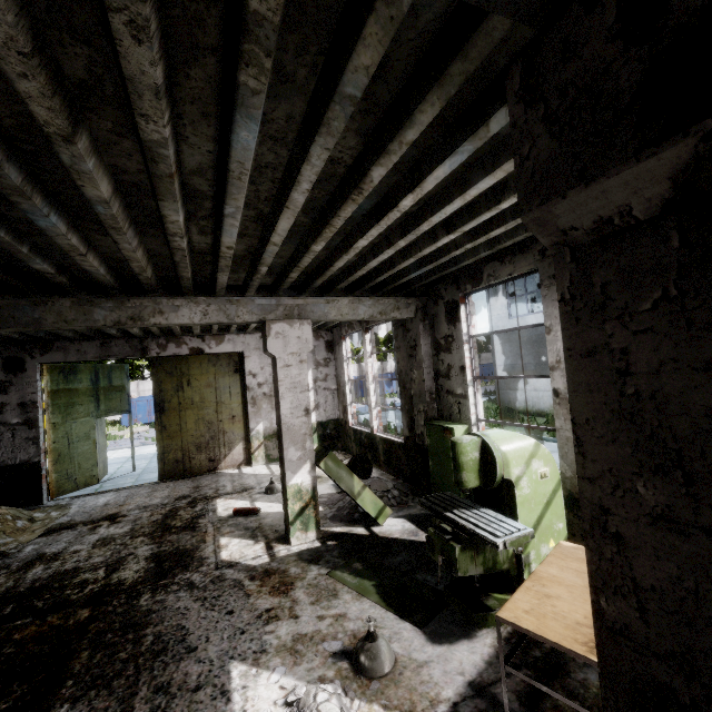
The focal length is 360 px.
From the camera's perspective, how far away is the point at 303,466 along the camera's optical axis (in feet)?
20.8

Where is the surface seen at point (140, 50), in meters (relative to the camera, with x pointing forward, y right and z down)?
(1.65, -1.00, -1.42)

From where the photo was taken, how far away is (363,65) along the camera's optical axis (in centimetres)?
183

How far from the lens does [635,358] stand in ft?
3.42

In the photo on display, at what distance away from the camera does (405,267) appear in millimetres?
6250

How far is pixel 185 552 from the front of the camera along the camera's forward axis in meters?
6.27

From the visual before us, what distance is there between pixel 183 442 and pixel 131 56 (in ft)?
37.8

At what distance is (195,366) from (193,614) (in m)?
8.39

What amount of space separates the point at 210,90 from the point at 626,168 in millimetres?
2252

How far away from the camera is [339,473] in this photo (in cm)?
638

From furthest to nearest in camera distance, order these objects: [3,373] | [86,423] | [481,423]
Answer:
[86,423] → [3,373] → [481,423]

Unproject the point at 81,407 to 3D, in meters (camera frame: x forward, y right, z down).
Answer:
(11.12, -8.57, 1.62)

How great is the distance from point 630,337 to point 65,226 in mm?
4487

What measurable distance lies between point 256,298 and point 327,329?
7.15 m

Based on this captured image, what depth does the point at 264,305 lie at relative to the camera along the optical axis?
20.6 feet

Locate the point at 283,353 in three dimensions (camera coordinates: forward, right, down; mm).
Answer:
(6332, -1296, -49)

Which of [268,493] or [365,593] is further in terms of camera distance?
[268,493]

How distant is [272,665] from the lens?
12.0 feet

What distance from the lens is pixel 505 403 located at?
18.8 meters

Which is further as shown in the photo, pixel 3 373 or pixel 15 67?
pixel 3 373

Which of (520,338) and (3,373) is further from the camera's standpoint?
(520,338)

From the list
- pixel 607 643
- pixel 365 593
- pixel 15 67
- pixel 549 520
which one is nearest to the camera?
pixel 607 643

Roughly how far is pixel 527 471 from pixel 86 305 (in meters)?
6.50
